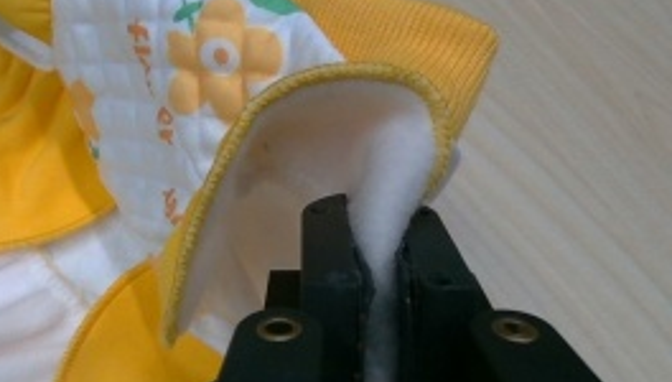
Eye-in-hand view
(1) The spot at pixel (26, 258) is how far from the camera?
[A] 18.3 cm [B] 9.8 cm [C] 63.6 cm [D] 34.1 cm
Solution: [A]
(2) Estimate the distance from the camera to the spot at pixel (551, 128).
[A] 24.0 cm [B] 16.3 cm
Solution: [A]
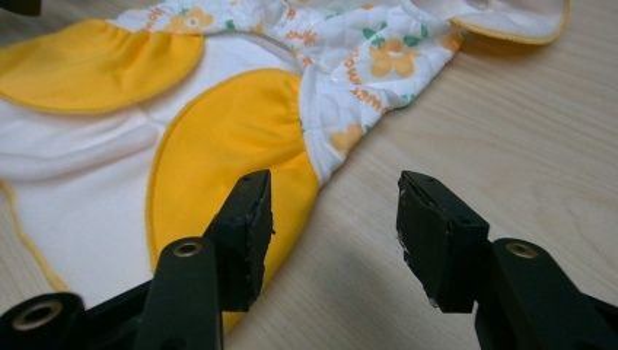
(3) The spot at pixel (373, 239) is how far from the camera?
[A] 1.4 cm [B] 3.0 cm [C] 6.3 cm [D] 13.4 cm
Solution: [D]
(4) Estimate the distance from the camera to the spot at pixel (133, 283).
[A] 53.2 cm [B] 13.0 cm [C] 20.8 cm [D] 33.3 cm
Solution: [B]
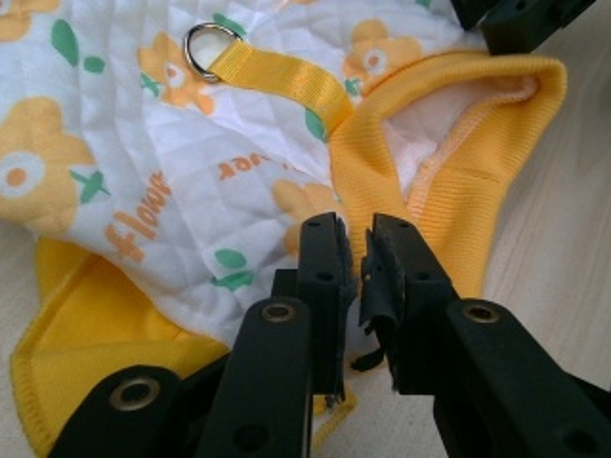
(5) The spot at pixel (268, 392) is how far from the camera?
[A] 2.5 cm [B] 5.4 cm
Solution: [B]
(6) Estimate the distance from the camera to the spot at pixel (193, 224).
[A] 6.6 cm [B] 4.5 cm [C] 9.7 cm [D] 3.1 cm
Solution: [C]
